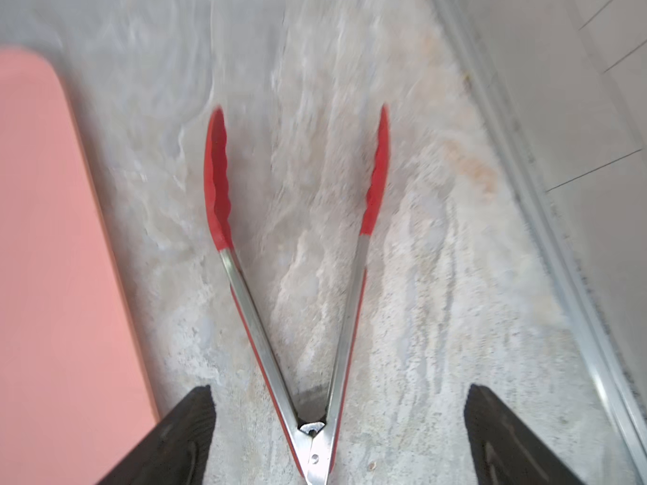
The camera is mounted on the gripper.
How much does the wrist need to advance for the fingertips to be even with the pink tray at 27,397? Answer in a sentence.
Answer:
Along the gripper's pointing direction, the pink tray lies ahead of the fingertips by 66 millimeters.
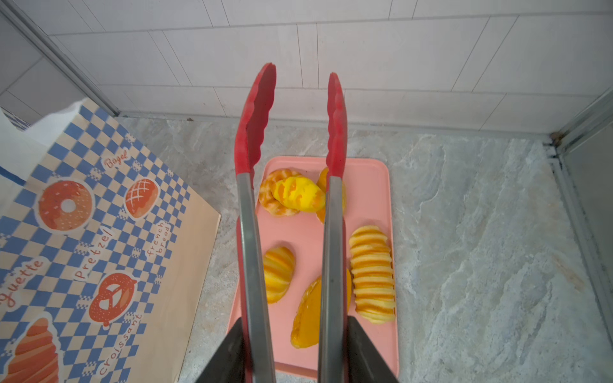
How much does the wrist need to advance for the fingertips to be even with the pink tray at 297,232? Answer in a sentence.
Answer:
Along the gripper's pointing direction, the pink tray lies ahead of the fingertips by 295 millimeters.
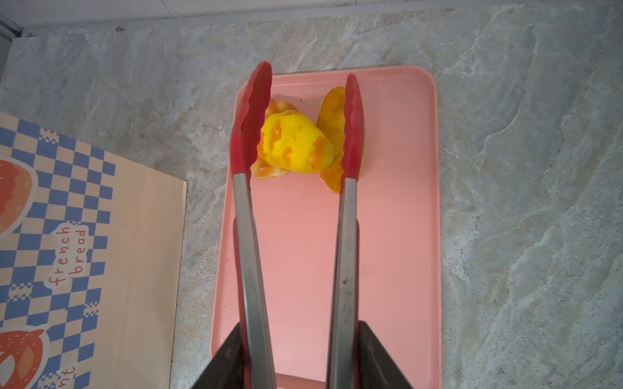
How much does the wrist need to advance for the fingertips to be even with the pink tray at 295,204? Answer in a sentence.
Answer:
Along the gripper's pointing direction, the pink tray lies ahead of the fingertips by 202 millimeters.
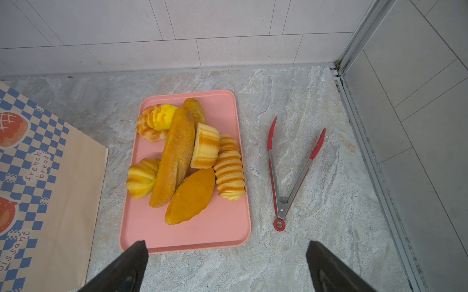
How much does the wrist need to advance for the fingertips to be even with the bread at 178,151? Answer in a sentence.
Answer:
Along the gripper's pointing direction, the bread at 178,151 lies ahead of the fingertips by 221 millimeters.
